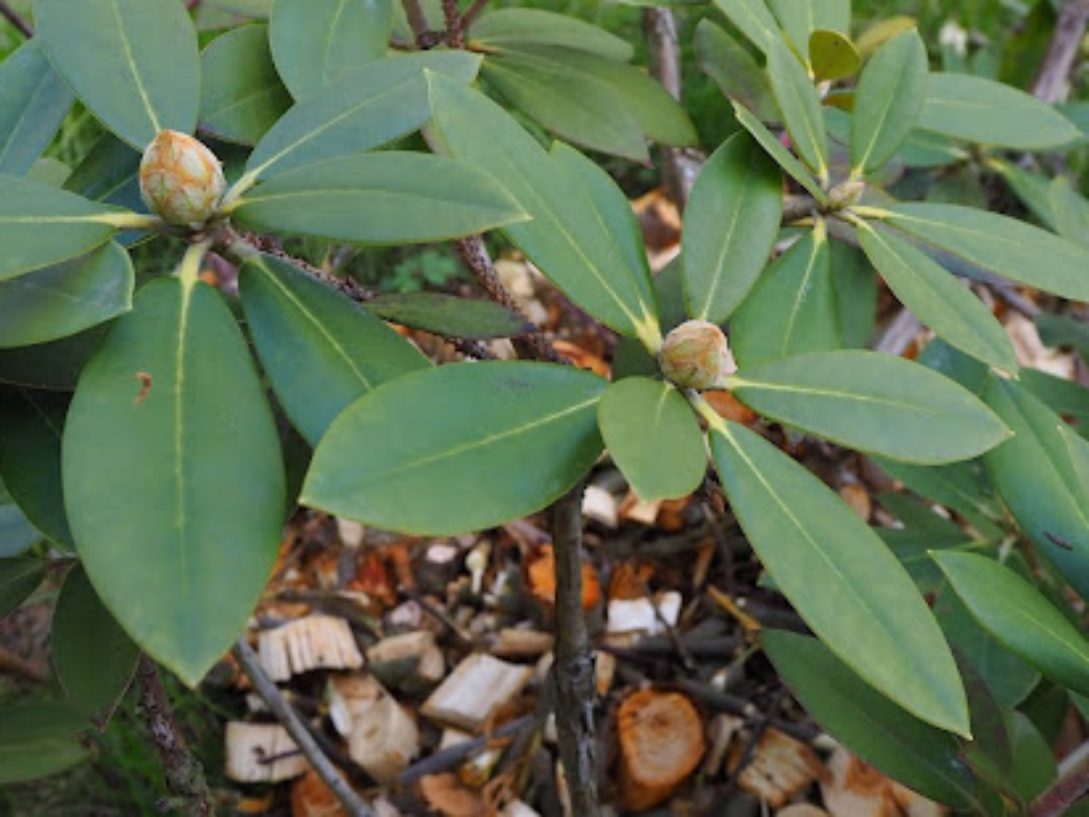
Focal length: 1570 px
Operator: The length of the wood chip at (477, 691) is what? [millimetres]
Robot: Approximately 59 mm.
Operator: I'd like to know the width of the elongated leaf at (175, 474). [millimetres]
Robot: Approximately 57 mm.
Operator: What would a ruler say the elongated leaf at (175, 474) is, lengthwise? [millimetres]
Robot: Approximately 104 mm.
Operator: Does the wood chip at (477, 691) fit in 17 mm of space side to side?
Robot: No.
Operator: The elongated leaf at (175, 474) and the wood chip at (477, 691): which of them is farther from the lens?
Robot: The wood chip.
